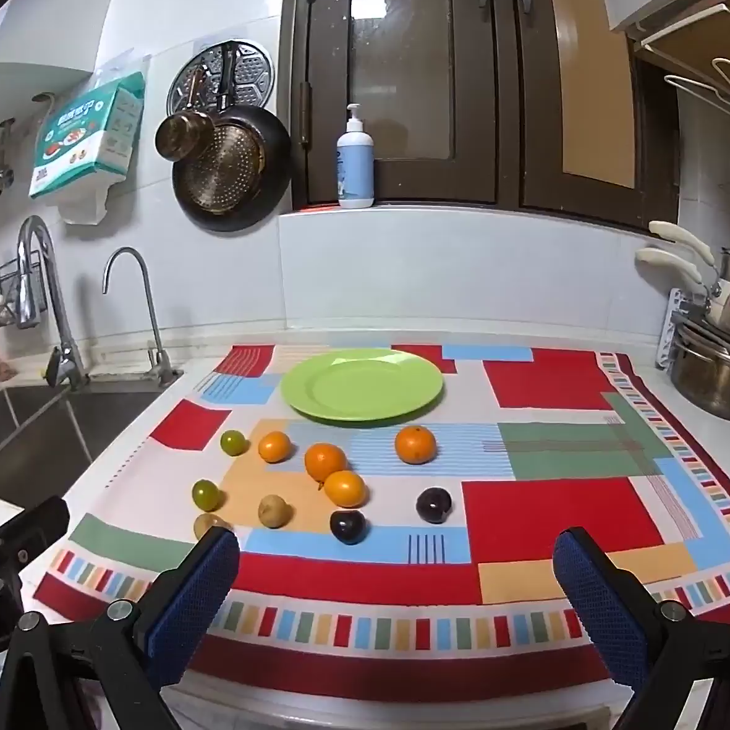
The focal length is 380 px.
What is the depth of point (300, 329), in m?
0.65
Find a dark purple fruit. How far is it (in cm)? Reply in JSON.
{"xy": [434, 504], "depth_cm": 30.9}
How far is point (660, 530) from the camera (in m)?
0.29
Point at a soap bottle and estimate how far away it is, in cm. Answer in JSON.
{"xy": [355, 148], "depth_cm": 49.5}
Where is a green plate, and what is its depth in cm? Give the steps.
Pixel: (361, 384)
Edge pixels: (280, 385), (442, 385)
Apparent span = 442 - 280 = 162 px
Actual span ≈ 22.0 cm
Depth = focal length · actual span / apparent span = 380 · 22.0 / 162 = 51.6 cm
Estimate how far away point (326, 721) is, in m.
0.17
